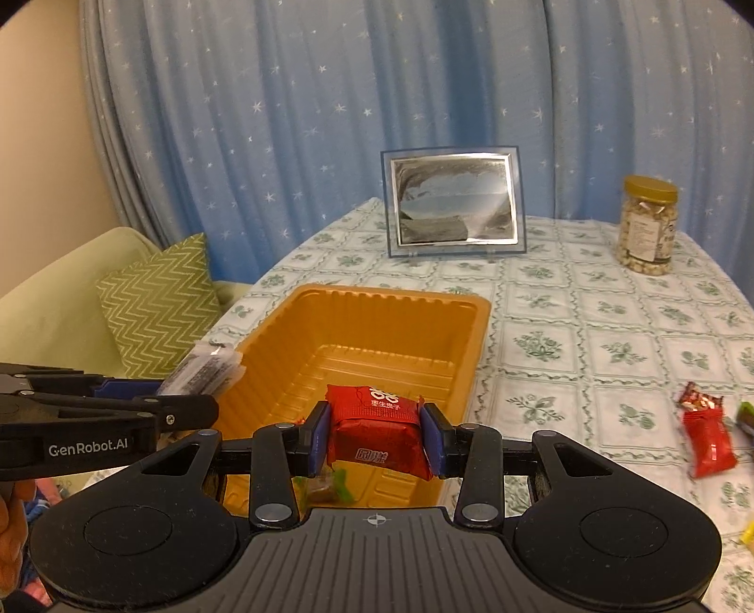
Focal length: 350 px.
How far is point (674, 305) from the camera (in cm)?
35.3
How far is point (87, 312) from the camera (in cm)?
83.9
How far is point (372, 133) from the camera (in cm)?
73.1
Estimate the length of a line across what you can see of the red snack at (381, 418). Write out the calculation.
Physical size ≈ 2.9 cm
Endpoints: (374, 465), (385, 393)
Apparent size = √((385 − 374)² + (465 − 393)²) = 73 px
